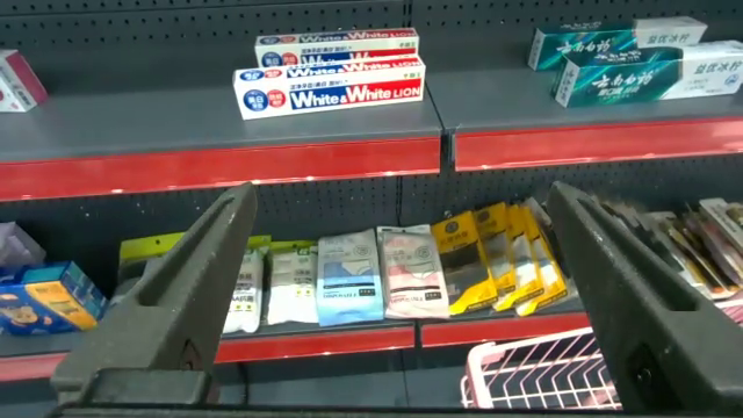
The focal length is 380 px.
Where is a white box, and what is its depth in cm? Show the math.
Pixel: (21, 88)
Edge pixels: (23, 58), (23, 110)
Span in the image = 110 - 58 = 52 px
Real span: about 6.2 cm
Distance from the camera = focal length * real span / span in the image = 380 * 6.2 / 52 = 45.3 cm
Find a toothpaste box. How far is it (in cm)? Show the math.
Pixel: (303, 48)
Edge pixels: (255, 52), (417, 39)
Span in the image = sqrt((417 - 255)^2 + (52 - 39)^2) = 163 px
Real span: about 20.5 cm
Distance from the camera = focal length * real span / span in the image = 380 * 20.5 / 163 = 47.8 cm
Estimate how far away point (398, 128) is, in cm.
39.6
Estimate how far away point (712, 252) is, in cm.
86.8
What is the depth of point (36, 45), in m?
0.586
